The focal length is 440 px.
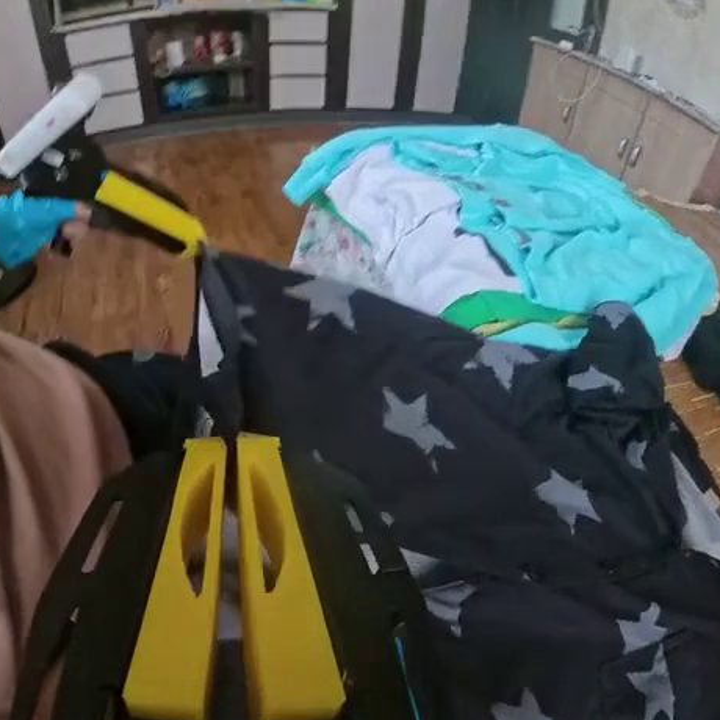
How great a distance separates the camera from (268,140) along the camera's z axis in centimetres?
287.0

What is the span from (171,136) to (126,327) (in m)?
2.177

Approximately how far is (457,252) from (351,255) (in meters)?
0.336

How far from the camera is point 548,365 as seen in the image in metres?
0.555

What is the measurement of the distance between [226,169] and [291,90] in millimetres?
1111

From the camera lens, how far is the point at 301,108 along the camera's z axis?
3.157 metres

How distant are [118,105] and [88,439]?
336.3cm

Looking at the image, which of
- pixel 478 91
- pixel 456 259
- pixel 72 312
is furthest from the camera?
pixel 478 91

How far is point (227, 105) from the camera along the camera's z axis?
9.767 ft

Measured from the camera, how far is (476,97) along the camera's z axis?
339.4 centimetres

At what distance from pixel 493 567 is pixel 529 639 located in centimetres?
7.4

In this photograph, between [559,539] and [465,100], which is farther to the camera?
[465,100]

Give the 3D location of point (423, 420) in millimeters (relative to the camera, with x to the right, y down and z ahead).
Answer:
(65, 59, 443)

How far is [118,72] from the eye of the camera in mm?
2422

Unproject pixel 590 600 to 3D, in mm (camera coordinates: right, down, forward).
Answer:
(247, 221, 376)

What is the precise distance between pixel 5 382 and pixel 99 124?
11.081 feet

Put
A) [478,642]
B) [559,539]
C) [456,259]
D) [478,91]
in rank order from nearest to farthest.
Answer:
[478,642] < [559,539] < [456,259] < [478,91]

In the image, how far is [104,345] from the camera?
133.0cm

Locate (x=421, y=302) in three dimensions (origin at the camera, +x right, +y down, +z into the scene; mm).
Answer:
(94, -86, 673)

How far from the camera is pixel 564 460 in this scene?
0.493 metres

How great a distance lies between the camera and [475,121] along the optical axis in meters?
3.513

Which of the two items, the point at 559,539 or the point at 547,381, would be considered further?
the point at 547,381
